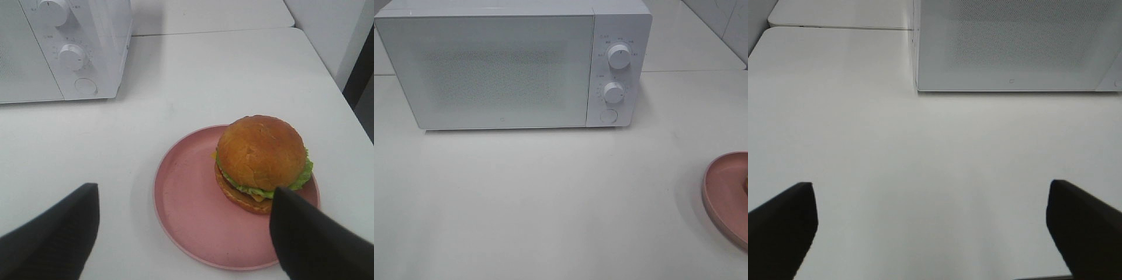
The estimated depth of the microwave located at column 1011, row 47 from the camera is 0.446 m.
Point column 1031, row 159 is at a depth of 0.436 m.
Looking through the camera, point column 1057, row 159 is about 0.439 m away.
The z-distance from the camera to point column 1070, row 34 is 0.433 m.
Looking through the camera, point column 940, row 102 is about 0.510 m away.
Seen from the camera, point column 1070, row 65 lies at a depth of 0.479 m.
